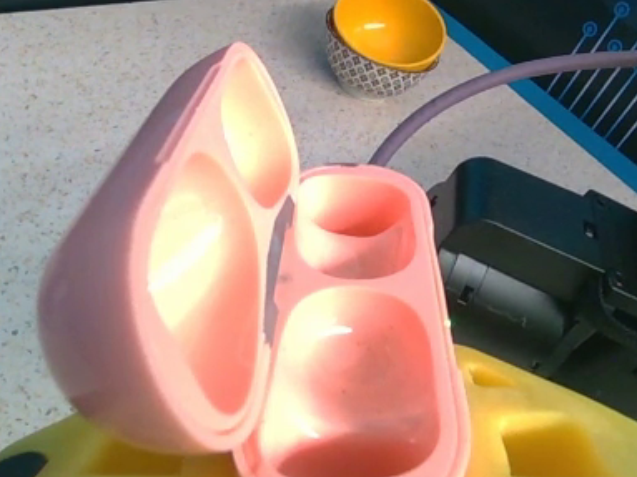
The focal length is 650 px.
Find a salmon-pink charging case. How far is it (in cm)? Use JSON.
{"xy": [240, 303], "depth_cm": 6.5}
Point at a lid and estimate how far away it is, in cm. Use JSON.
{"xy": [158, 281], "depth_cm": 5.3}
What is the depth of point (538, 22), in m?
0.81
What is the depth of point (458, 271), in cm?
21.3
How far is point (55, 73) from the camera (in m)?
0.53
